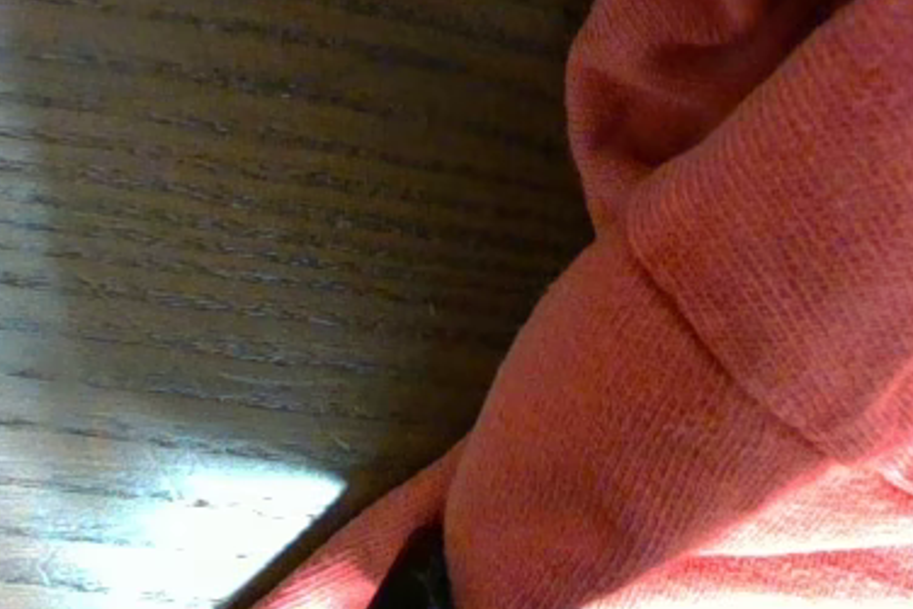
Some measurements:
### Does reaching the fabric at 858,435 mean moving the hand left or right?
Right, judging by the image.

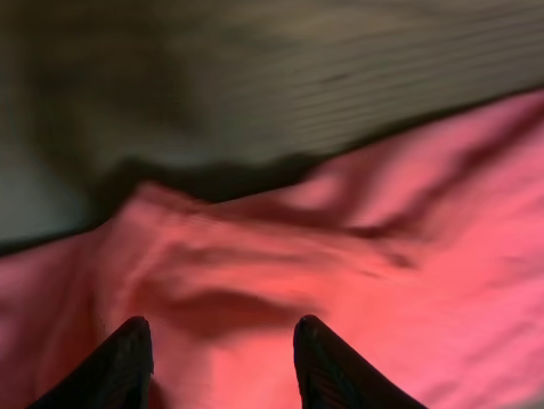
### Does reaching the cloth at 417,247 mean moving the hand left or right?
Right, judging by the image.

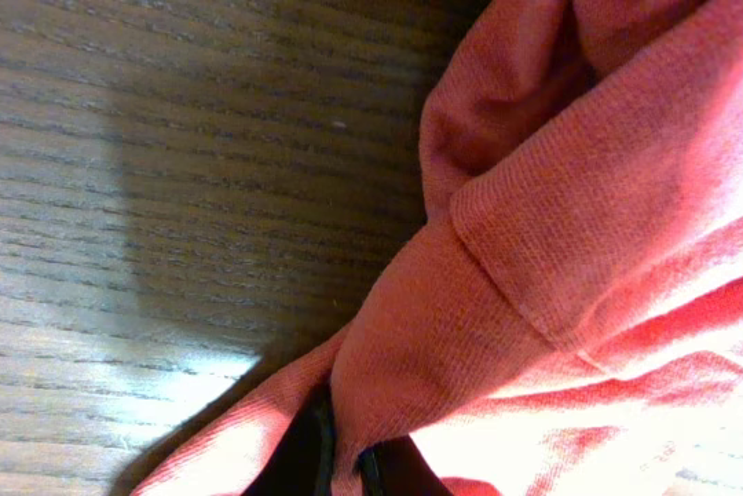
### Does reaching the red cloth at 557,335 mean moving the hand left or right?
Right, judging by the image.

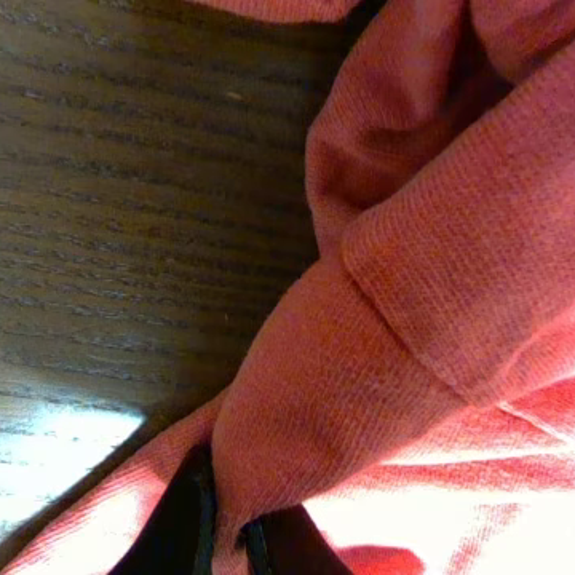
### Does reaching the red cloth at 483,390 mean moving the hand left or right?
Right, judging by the image.

